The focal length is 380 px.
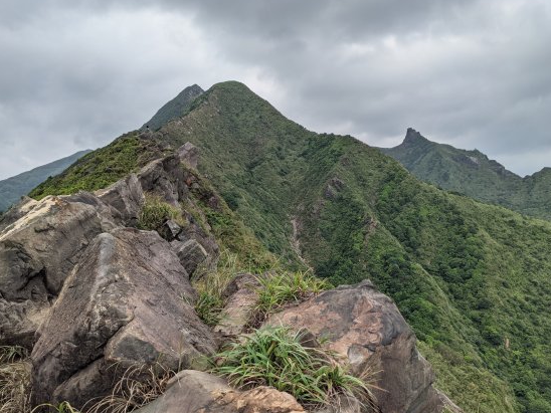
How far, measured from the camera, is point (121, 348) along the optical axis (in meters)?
4.33

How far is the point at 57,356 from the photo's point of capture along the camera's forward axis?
465 centimetres

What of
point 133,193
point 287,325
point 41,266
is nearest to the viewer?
point 287,325

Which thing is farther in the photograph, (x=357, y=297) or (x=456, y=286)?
(x=456, y=286)

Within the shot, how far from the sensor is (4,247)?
22.8 feet

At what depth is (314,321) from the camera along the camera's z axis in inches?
228

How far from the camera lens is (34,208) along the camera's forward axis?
27.3ft

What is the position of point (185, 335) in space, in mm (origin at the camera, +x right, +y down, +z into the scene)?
(-1224, 1752, 5060)

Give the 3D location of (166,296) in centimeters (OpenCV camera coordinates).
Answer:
(-167, 139, 571)

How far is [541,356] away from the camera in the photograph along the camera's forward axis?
60.4 m

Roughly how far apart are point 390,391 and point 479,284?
7721 centimetres

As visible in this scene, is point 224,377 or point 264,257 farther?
point 264,257

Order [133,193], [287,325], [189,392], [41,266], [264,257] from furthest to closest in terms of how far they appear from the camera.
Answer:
[264,257]
[133,193]
[41,266]
[287,325]
[189,392]

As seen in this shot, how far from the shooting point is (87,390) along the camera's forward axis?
4.33m

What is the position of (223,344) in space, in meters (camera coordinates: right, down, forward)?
(-0.76, 2.01, 5.43)

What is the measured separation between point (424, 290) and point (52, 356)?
68.1 m

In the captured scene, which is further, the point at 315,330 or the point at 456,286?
the point at 456,286

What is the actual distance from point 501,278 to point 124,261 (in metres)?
82.6

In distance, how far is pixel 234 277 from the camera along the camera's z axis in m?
7.71

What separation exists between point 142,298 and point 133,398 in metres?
1.33

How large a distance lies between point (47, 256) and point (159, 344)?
13.6 feet

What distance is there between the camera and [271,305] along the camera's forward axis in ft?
20.7

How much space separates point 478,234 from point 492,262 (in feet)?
24.0
